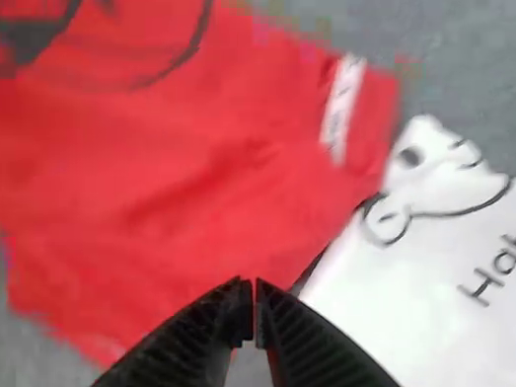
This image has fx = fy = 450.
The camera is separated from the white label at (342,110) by 0.223 m.
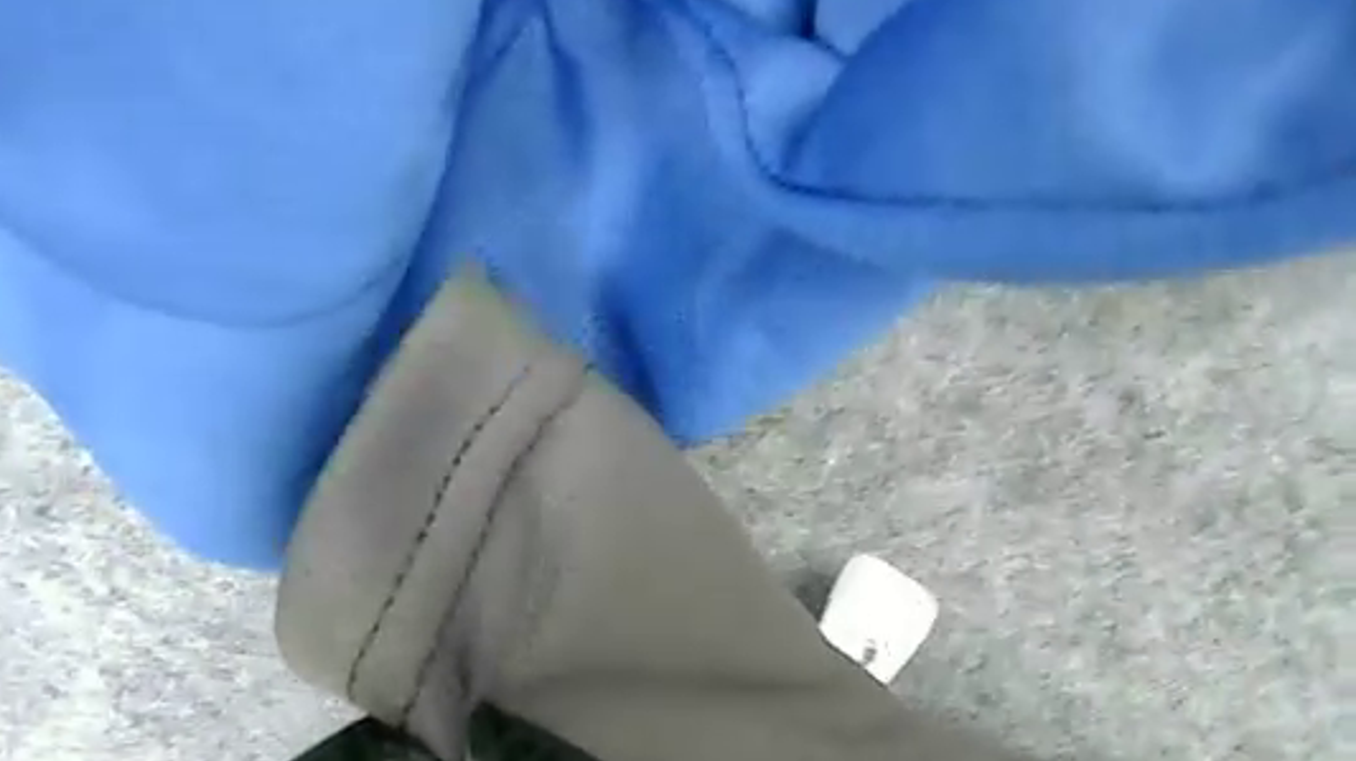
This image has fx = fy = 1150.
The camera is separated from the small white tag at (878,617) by 0.170 m.
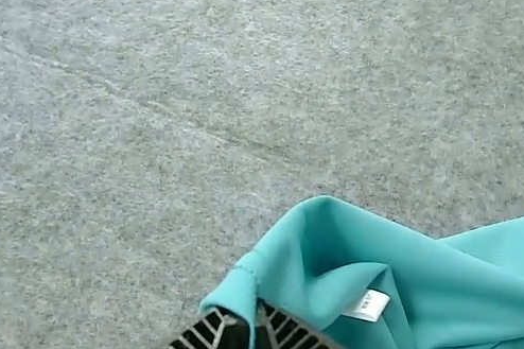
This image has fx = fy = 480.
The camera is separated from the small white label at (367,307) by 0.174 m.
